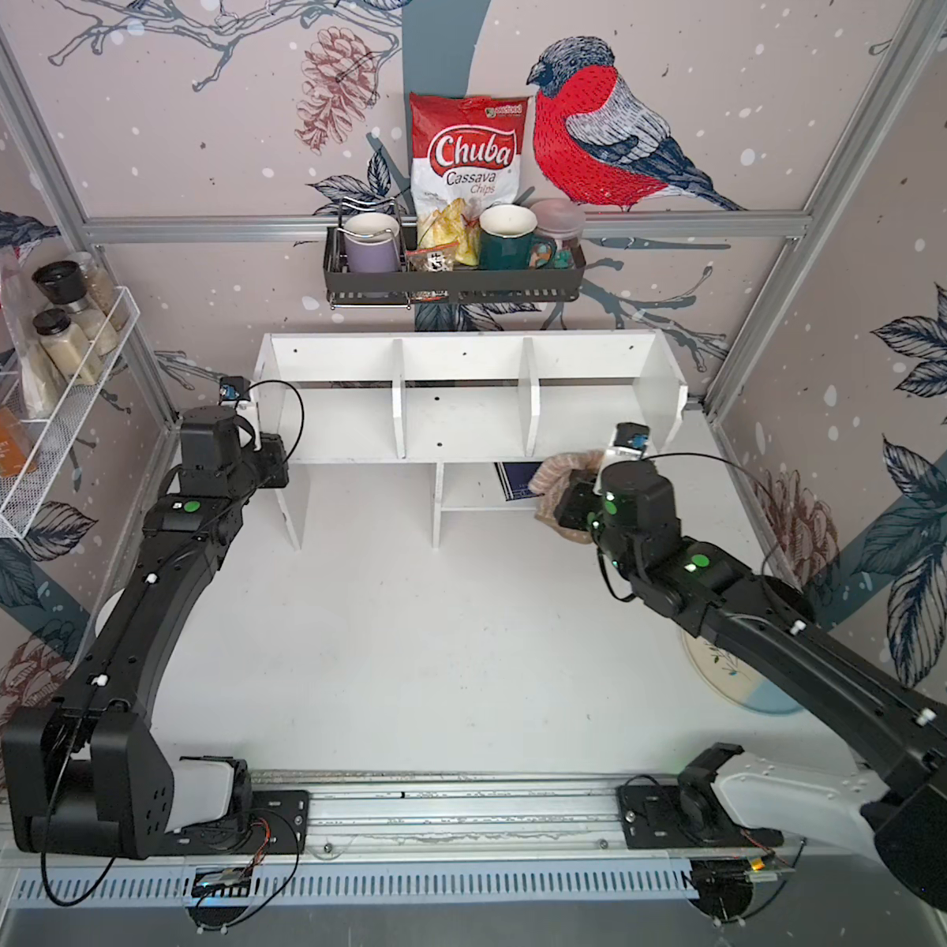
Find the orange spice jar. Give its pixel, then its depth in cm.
(1, 439), 67.4 cm
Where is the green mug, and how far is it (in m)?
(508, 238), 0.816 m
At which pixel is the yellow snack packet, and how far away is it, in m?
(449, 234), 0.861 m
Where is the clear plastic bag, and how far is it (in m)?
(42, 387), 0.716 m
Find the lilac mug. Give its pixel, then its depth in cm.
(372, 237), 80.5 cm
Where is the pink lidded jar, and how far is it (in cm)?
(561, 219), 86.0 cm
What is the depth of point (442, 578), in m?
0.980
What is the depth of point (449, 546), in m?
1.017
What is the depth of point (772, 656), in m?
0.493
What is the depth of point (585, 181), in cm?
93.6
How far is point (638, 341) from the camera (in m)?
0.841
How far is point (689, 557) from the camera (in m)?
0.569
